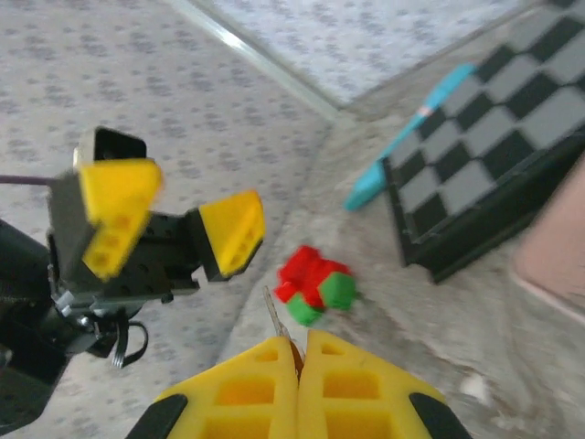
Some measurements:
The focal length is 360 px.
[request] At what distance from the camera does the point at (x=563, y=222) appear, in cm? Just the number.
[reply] 17.1
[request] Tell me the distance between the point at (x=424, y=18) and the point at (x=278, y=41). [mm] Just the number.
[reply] 313
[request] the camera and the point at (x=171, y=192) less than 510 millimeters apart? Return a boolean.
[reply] false
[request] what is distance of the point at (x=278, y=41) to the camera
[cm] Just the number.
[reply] 73.2
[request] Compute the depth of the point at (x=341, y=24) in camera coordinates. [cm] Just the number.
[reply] 61.3
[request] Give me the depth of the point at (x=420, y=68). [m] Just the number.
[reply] 0.582
